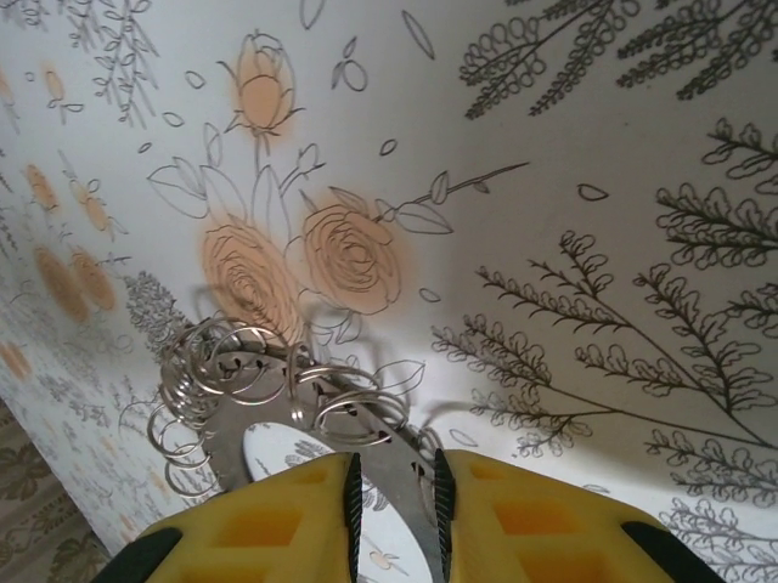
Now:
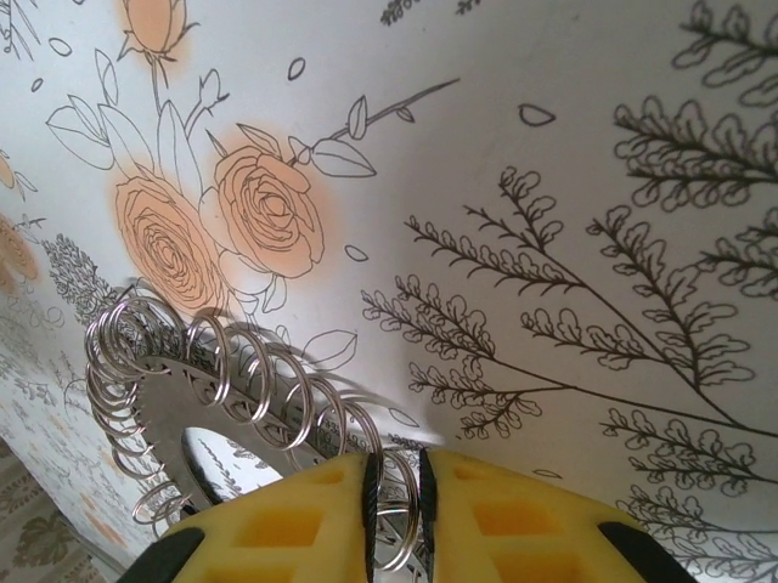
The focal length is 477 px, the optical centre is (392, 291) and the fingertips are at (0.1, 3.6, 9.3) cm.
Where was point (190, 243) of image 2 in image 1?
[272, 282]
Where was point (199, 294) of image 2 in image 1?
[275, 326]
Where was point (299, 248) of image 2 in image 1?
[377, 289]
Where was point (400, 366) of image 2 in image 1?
[463, 392]
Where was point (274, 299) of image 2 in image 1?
[348, 332]
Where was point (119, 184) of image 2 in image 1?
[210, 230]
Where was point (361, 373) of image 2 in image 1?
[426, 398]
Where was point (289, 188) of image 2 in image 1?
[373, 240]
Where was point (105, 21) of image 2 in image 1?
[218, 102]
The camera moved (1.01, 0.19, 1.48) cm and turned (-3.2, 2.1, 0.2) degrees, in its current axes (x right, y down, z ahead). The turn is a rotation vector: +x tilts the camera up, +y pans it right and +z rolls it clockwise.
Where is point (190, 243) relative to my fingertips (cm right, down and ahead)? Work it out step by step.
Match in image 1: (272, 282)
Lens distortion: small
Corrected for the turn = (272, 282) rotated by (3.2, -2.1, -0.2) degrees = (253, 256)
Parallax in x = 253 - 190 = 63 px
Pixels from centre = 253 - 392 = -139 px
Depth = (focal length * move right - pixels from centre * move ahead) / parallax = (477 * 1.01 - (-139) * 1.48) / 63 = (481.77 - (-205.72)) / 63 = 687.49 / 63 = 10.9 cm
Right of the camera = (x - centre x) * depth / focal length = (190 - 392) * 10.9 / 477 = -4.6 cm
Down from the camera = (y - centre y) * depth / focal length = (243 - 291) * 10.9 / 477 = -1.1 cm
From the fingertips = (right, down, depth) - fingertips = (-4.6, -1.1, 10.9) - (0.1, 3.6, 9.3) = (-4.7, -4.7, 1.6) cm
Is that point where the fingertips would close? no
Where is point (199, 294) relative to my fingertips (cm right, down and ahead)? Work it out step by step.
Match in image 1: (275, 326)
Lens distortion: small
Corrected for the turn = (275, 326) rotated by (3.2, -2.1, -0.2) degrees = (257, 300)
Parallax in x = 257 - 199 = 58 px
Pixels from centre = 257 - 392 = -135 px
Depth = (focal length * move right - pixels from centre * move ahead) / parallax = (477 * 1.01 - (-135) * 1.48) / 58 = (481.77 - (-199.8)) / 58 = 681.57 / 58 = 11.8 cm
Right of the camera = (x - centre x) * depth / focal length = (199 - 392) * 11.8 / 477 = -4.8 cm
Down from the camera = (y - centre y) * depth / focal length = (294 - 291) * 11.8 / 477 = 0.1 cm
From the fingertips = (right, down, depth) - fingertips = (-4.8, 0.1, 11.8) - (0.1, 3.6, 9.3) = (-4.9, -3.5, 2.5) cm
Is that point where the fingertips would close? no
